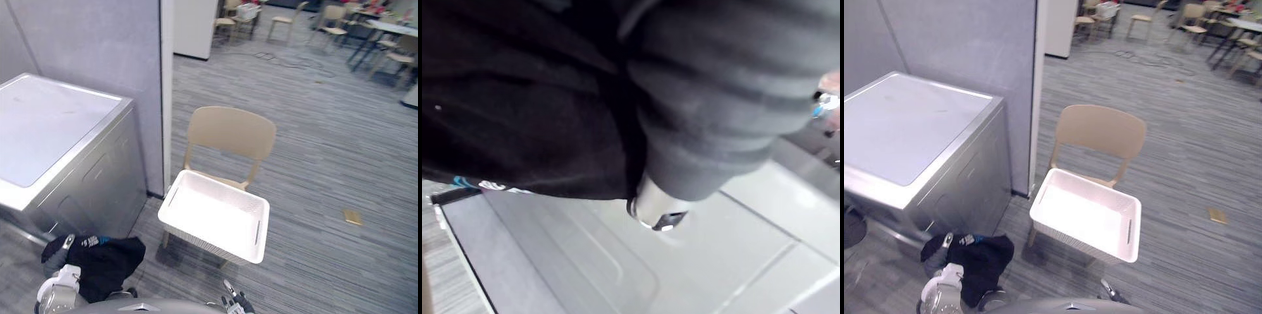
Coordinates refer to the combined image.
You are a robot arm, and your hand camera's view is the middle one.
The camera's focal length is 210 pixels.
The distance from the camera to the point at (x=425, y=198) minus the distance to the point at (x=791, y=76) comes out to 24 in.
From the lens, the point at (x=432, y=29) is about 4 in away.
Taking depth into account, the point at (x=792, y=23) and the point at (x=628, y=35) are 2 in apart.
In camera coordinates, the point at (x=652, y=68) has a depth of 3 in.
